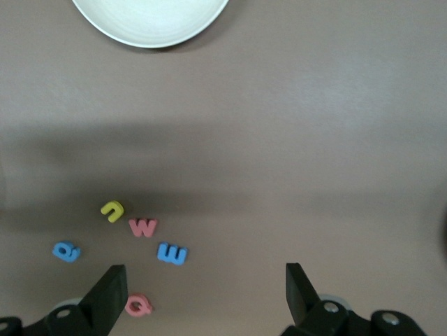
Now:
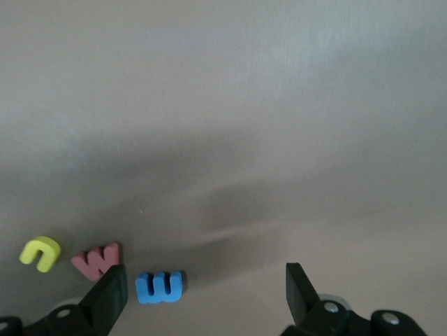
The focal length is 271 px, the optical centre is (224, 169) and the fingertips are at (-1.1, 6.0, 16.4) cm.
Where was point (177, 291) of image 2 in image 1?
[182, 259]
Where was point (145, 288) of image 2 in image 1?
[164, 251]
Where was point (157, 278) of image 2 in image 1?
[172, 247]
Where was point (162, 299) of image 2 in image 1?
[172, 261]
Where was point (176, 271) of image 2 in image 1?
[184, 247]
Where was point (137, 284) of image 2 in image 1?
[160, 247]
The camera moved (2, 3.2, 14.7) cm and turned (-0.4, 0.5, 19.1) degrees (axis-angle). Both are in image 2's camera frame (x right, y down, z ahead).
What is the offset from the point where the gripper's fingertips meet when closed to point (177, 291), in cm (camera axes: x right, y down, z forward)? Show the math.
Match in image 1: (182, 259)
Lens distortion: small
With the camera's turn undone = (182, 259) rotated by (0.4, -0.5, -19.1) degrees = (211, 266)
Parallax in x = 211 − 177 = 34 px
Pixels from centre = 211 − 224 = -13 px
Depth = (focal length × move right − pixels from centre × move ahead) / parallax = (271 × 2 − (-13) × 14.7) / 34 = (542 − (-191.1)) / 34 = 733.1 / 34 = 21.6 cm
Right of the camera = (x − centre x) × depth / focal length = (177 − 224) × 21.6 / 271 = -3.7 cm
Down from the camera = (y − centre y) × depth / focal length = (291 − 169) × 21.6 / 271 = 9.7 cm
Offset = (right, down, depth) − fingertips = (-3.7, 9.7, 21.6) − (-1.1, 6.0, 16.4) = (-2.6, 3.7, 5.2) cm
Between the fingers? no
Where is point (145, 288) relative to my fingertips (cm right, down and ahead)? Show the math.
Match in image 1: (164, 251)
Lens distortion: small
With the camera's turn undone = (164, 251) rotated by (0.4, -0.5, -19.1) degrees = (192, 265)
Parallax in x = 192 − 145 = 47 px
Pixels from centre = 192 − 224 = -32 px
Depth = (focal length × move right − pixels from centre × move ahead) / parallax = (271 × 2 − (-32) × 14.7) / 47 = (542 − (-470.4)) / 47 = 1012.4 / 47 = 21.5 cm
Right of the camera = (x − centre x) × depth / focal length = (145 − 224) × 21.5 / 271 = -6.3 cm
Down from the camera = (y − centre y) × depth / focal length = (288 − 169) × 21.5 / 271 = 9.4 cm
Offset = (right, down, depth) − fingertips = (-6.3, 9.4, 21.5) − (-1.1, 6.0, 16.4) = (-5.2, 3.4, 5.1) cm
Between the fingers? no
